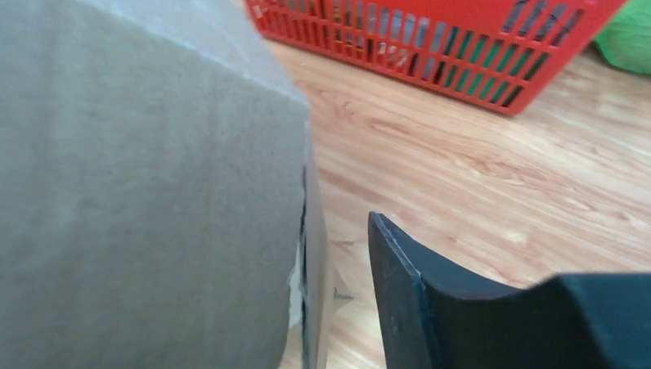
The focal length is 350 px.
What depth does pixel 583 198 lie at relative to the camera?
0.378 m

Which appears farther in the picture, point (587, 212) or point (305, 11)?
point (305, 11)

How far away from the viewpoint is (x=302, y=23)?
45.0 centimetres

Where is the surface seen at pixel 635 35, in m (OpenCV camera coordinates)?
(0.375, -0.180, 0.421)

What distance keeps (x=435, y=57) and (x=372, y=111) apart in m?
0.096

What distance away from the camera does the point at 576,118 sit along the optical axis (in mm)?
430

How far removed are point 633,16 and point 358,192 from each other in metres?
0.392

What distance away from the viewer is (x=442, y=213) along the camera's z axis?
0.376 m

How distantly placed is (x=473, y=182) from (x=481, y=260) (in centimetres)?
8.9

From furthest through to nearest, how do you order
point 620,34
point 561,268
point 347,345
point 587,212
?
point 620,34 → point 587,212 → point 561,268 → point 347,345

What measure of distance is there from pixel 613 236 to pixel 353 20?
0.362 m

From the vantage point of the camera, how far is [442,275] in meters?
0.082

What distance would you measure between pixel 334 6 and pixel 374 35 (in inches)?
2.27

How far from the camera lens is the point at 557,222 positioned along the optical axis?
0.366m

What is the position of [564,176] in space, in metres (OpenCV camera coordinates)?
(0.269, -0.009, 0.392)

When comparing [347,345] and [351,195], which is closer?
[347,345]

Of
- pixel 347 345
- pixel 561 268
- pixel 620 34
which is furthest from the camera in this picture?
pixel 620 34

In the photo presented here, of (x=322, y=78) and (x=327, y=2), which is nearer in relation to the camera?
(x=327, y=2)

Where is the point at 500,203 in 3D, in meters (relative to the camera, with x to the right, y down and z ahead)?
(0.189, 0.020, 0.379)

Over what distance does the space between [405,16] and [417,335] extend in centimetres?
37.1

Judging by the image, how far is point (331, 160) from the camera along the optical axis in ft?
1.351

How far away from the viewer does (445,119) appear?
1.430ft

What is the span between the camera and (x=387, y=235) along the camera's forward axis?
0.114 metres
